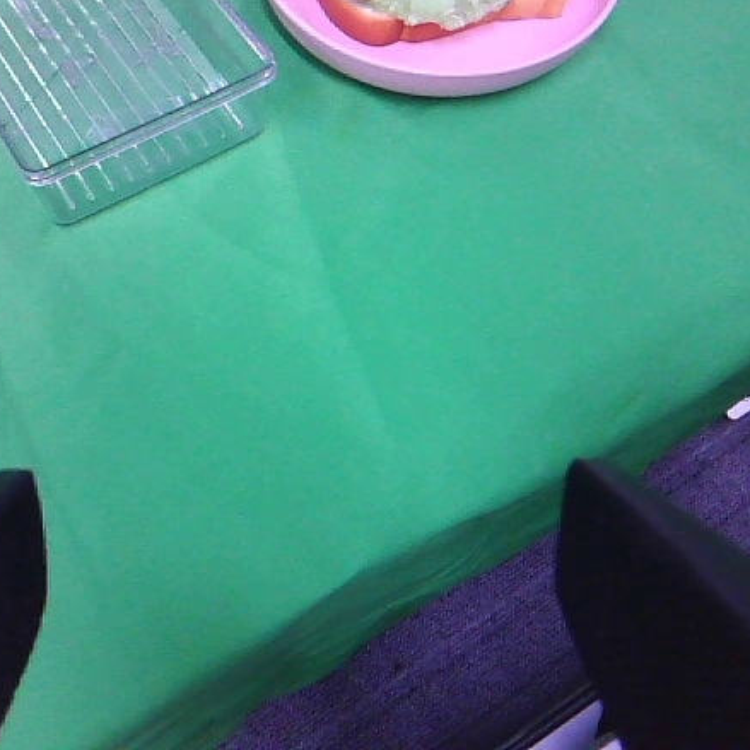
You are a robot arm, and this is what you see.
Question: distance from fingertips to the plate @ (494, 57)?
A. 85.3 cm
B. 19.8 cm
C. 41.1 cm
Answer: C

